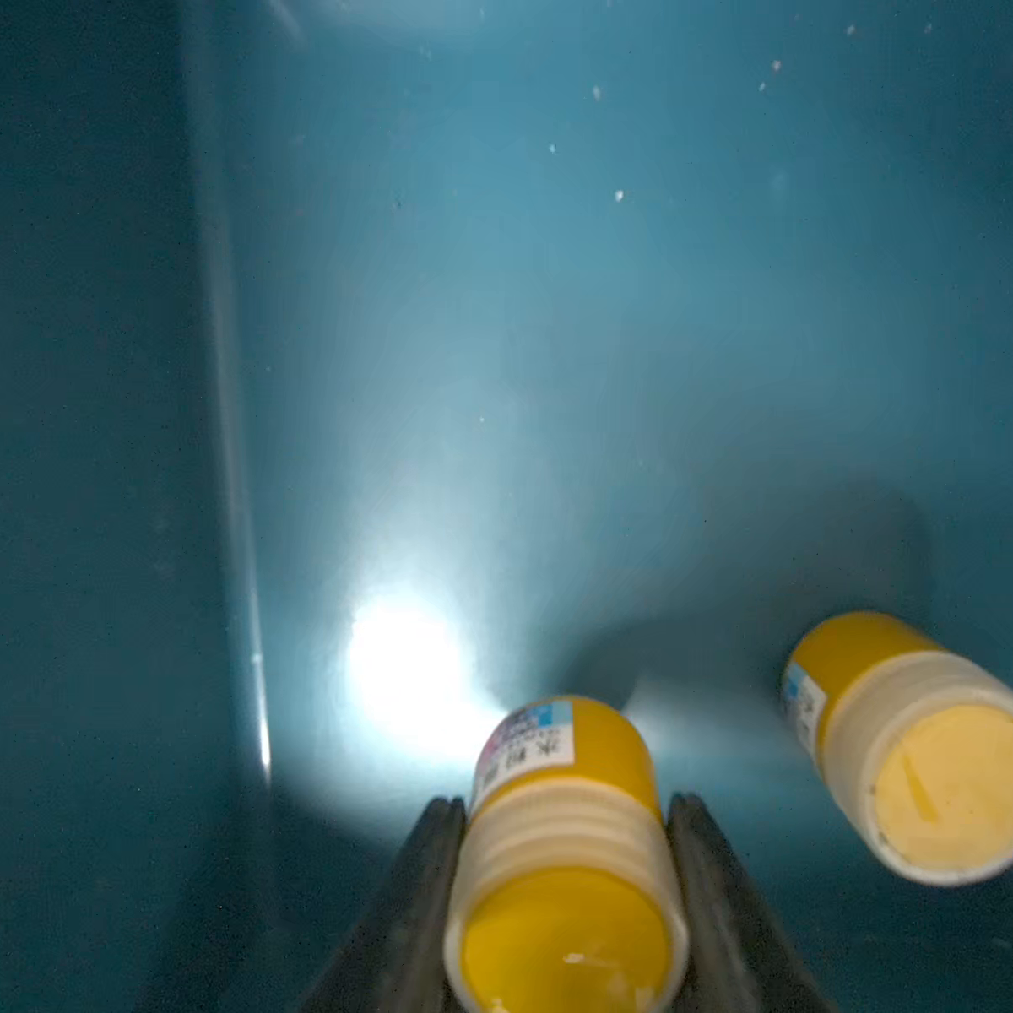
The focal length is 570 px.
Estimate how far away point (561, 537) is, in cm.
11.9
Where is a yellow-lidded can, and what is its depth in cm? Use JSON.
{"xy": [566, 926], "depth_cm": 7.2}
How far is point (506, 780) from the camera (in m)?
0.090
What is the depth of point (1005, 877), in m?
0.129
